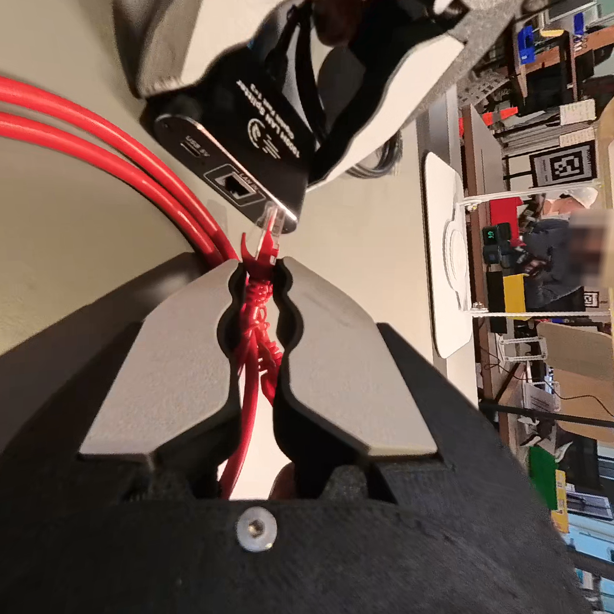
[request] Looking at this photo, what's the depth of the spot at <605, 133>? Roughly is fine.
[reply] 40 cm
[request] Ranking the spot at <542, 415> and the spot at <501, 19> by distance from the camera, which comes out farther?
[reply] the spot at <542, 415>
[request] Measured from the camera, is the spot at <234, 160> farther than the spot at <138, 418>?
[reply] yep
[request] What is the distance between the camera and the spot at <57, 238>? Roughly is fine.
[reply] 10 cm
